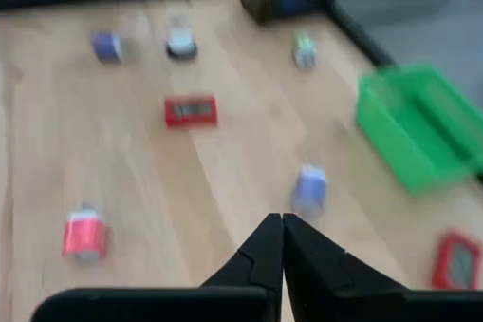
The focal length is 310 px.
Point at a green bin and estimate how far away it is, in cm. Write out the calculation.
Pixel: (437, 141)
Opposite edges: (388, 68), (467, 176)
Size in pixels = sqrt((467 - 388)**2 + (176 - 68)**2) = 134 px
Actual size ~ 15.5 cm
Distance = focal length * actual size / size in pixels = 310 * 15.5 / 134 = 35.9 cm
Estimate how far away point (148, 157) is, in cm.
33.9
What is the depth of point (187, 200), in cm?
31.3
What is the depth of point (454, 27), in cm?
225.3
